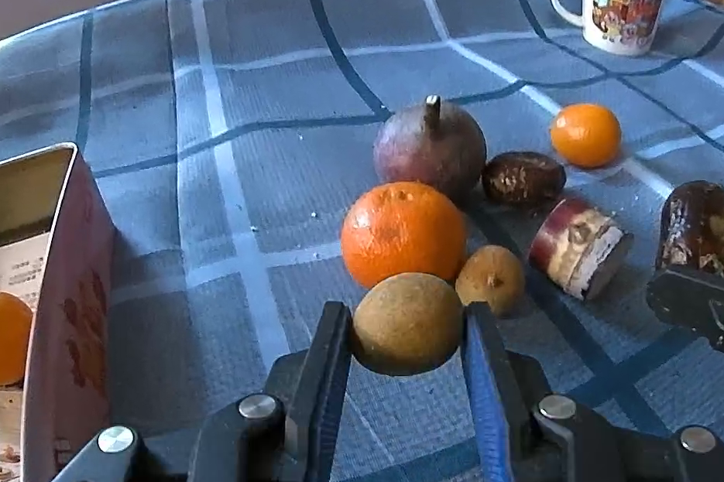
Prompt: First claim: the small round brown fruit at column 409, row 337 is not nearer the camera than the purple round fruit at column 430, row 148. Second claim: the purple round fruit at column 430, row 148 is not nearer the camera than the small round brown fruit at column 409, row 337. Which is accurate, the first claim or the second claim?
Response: the second claim

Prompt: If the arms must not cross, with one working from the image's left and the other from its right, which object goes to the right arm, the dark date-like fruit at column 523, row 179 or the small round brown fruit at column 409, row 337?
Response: the dark date-like fruit

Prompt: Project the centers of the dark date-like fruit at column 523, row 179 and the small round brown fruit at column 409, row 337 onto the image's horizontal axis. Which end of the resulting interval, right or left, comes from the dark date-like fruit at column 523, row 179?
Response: right

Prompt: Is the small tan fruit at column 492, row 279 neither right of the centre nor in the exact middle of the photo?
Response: no

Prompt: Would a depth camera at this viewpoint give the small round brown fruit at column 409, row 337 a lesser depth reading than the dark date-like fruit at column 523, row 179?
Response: yes

